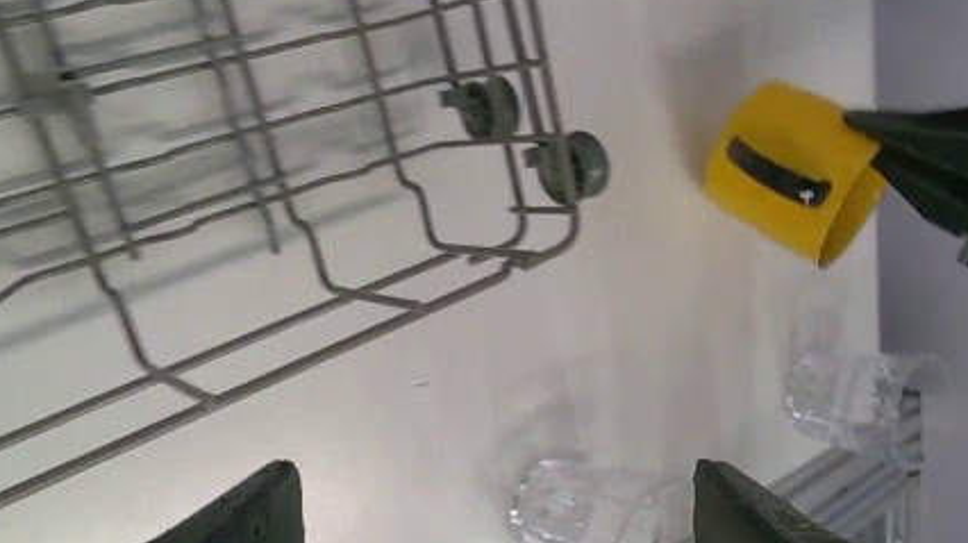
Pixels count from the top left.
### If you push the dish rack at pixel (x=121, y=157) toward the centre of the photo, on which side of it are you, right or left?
Left

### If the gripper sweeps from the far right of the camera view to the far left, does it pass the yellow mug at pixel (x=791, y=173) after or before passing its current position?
Before

